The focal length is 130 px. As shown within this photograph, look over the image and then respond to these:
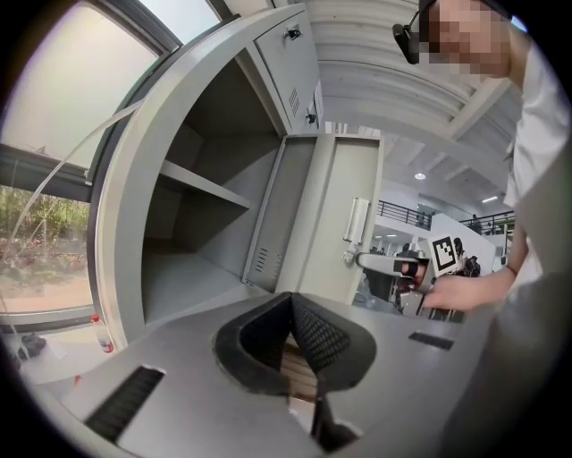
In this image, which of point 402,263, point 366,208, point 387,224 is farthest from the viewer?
point 387,224

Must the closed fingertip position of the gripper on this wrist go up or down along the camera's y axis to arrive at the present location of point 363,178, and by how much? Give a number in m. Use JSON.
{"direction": "up", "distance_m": 0.158}

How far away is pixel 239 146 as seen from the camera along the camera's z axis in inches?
15.90

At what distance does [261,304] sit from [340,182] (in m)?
0.28

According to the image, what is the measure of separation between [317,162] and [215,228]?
350 millimetres

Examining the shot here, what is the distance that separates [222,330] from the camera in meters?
0.05

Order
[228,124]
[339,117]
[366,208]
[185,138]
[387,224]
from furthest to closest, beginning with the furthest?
[387,224] > [339,117] > [185,138] > [228,124] > [366,208]

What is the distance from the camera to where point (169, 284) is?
19.9 centimetres

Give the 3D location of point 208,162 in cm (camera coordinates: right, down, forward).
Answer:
(-29.9, -25.0, 44.0)

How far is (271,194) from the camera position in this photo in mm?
349

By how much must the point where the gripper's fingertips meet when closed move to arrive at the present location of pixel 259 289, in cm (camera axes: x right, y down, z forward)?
(-8.2, 10.8, 22.4)

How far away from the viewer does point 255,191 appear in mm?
370

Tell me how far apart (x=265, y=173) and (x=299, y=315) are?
0.36 metres

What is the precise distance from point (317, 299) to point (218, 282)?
0.28 metres

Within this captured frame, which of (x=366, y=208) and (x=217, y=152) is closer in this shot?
(x=366, y=208)

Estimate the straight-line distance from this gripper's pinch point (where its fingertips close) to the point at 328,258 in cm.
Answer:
17.9

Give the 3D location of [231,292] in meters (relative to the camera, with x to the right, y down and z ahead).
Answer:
(-0.125, 0.146, 0.275)

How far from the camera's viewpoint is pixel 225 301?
0.24 metres

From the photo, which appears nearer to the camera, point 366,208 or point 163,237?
point 366,208

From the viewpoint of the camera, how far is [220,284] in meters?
0.29

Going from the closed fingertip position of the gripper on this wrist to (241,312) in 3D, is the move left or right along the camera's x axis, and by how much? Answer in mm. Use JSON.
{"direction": "left", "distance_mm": 36}

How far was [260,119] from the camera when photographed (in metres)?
0.28

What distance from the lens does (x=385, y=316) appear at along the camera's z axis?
0.06 m

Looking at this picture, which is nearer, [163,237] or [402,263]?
[402,263]

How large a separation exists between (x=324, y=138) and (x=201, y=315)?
383mm

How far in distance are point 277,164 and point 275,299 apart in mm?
343

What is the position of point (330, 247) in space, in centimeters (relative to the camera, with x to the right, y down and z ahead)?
(8.8, 4.0, 26.9)
